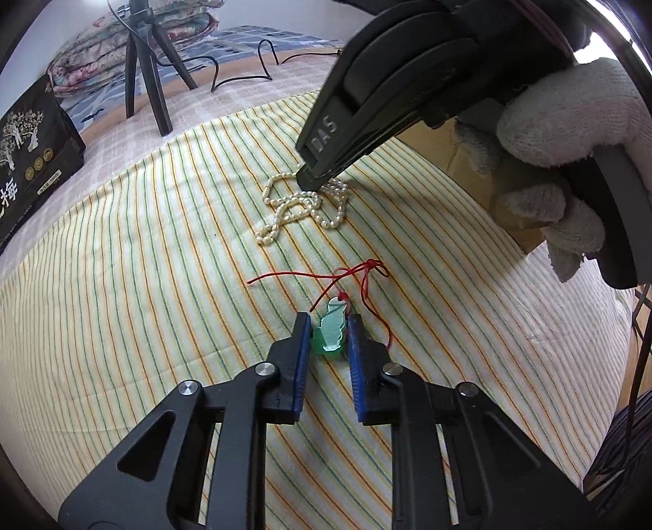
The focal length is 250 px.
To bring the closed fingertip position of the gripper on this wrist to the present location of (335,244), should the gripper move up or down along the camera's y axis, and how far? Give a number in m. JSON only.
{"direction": "up", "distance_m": 0.042}

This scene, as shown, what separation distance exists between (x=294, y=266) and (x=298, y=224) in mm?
29

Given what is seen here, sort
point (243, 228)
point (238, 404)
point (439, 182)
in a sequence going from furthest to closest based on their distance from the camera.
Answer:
point (439, 182), point (243, 228), point (238, 404)

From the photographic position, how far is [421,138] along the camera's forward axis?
186 mm

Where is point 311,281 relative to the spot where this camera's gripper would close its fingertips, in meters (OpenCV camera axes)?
(-0.008, -0.022, 0.001)

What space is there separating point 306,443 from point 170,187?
18.9 cm

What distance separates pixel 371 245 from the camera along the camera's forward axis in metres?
0.146

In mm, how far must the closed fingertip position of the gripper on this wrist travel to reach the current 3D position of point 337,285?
21

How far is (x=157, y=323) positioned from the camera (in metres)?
0.111

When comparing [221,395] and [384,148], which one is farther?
[384,148]

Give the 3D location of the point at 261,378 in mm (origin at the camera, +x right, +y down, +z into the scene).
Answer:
(-21, 39, 72)

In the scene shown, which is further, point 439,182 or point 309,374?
point 439,182

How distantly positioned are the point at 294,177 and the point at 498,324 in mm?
170

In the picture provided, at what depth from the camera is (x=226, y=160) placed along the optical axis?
17.7 centimetres

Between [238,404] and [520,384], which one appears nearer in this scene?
[238,404]

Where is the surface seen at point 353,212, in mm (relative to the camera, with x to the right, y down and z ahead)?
(17, -29, 158)

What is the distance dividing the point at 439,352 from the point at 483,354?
0.103ft

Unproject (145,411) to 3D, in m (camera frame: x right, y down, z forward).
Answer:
(-0.093, 0.079, 0.085)

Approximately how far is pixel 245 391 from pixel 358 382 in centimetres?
3.7

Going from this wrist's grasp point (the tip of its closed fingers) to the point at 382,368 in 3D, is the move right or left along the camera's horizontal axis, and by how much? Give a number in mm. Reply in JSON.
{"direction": "right", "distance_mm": 19}

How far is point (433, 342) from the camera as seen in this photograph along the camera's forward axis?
11.9 cm

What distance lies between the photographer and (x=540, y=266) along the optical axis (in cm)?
15.1

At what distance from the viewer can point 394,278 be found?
13.6 cm

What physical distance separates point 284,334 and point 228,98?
0.937 ft

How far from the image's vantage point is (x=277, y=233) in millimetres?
146

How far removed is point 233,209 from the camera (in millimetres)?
153

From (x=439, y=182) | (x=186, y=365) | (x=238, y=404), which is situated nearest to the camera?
(x=238, y=404)
